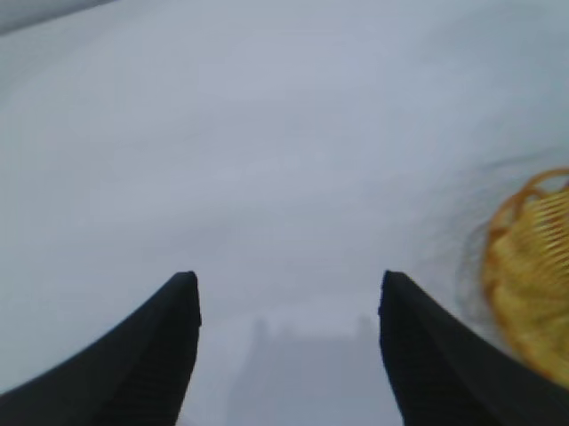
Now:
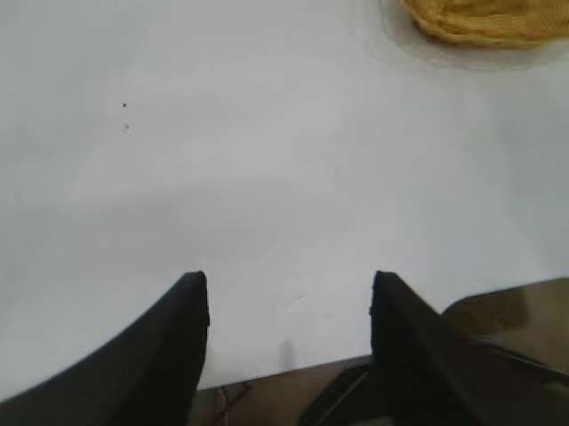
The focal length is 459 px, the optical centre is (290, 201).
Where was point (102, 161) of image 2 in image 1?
out of view
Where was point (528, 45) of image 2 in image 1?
out of view
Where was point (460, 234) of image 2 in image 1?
out of view
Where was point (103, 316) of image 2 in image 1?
out of view
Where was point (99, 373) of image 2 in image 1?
on the gripper
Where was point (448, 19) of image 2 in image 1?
out of view
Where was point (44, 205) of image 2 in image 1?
out of view
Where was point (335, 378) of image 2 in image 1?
out of view
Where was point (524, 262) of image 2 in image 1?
out of view
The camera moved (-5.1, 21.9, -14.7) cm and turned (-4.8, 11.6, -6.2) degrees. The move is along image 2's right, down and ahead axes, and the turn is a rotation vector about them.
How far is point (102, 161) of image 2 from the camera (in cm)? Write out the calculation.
In image 1: out of view, so can't triangulate
Depth ≈ 35.6 cm
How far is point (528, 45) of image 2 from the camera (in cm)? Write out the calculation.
In image 1: out of view, so can't triangulate
Depth ≈ 37.3 cm
